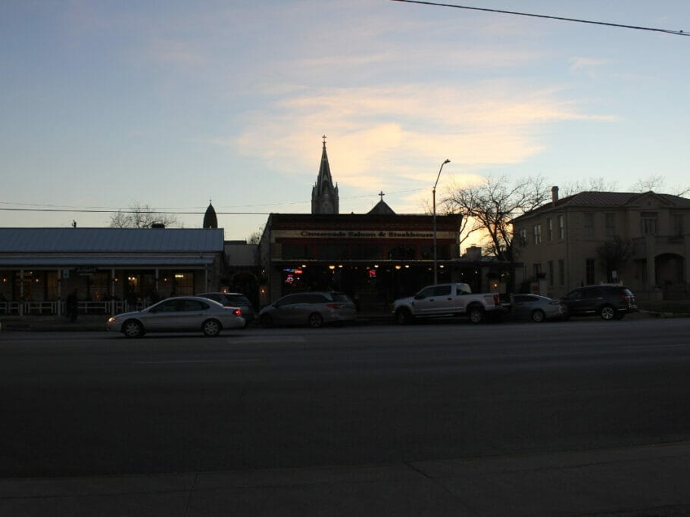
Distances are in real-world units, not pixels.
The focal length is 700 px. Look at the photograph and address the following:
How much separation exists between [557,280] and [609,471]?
48293 mm

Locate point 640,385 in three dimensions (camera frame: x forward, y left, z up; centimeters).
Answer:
(1174, -489, -211)

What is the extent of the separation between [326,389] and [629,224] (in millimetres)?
46075

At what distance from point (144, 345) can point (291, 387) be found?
28.8 ft

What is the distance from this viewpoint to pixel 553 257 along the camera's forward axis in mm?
54162

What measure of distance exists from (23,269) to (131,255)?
5937 mm

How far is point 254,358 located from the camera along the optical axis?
15.3 meters

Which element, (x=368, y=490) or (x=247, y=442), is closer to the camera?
(x=368, y=490)

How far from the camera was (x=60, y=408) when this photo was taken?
991 cm

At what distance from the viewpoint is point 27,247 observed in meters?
41.5

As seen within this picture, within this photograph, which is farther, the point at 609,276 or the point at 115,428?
the point at 609,276

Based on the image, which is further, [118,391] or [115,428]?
[118,391]

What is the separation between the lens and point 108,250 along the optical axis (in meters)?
41.9

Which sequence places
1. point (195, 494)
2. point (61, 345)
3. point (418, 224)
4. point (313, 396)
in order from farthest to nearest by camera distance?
1. point (418, 224)
2. point (61, 345)
3. point (313, 396)
4. point (195, 494)

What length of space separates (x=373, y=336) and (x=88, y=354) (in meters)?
8.90

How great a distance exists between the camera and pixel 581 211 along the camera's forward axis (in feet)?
169

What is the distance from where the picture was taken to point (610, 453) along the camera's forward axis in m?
7.43

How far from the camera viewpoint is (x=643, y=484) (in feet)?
20.3

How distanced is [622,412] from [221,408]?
219 inches

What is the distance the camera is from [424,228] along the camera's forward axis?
46.6 metres

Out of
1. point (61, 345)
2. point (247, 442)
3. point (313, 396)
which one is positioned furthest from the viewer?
point (61, 345)

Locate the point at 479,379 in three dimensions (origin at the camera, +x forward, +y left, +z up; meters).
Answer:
(12.24, -2.33, -2.10)

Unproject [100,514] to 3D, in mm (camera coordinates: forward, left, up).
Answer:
(5572, 1944, -2034)
